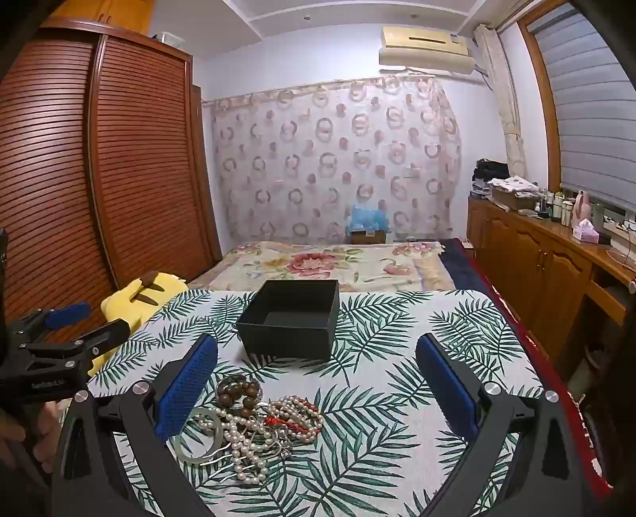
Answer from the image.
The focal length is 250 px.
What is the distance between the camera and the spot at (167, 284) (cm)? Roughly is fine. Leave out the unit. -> 75
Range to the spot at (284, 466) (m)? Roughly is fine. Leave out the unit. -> 0.18
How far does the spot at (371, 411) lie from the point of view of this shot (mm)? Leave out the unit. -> 232
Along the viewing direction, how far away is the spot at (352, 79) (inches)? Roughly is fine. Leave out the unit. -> 66
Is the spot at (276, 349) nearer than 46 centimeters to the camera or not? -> yes
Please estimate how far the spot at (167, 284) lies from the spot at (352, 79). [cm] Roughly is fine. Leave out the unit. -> 213
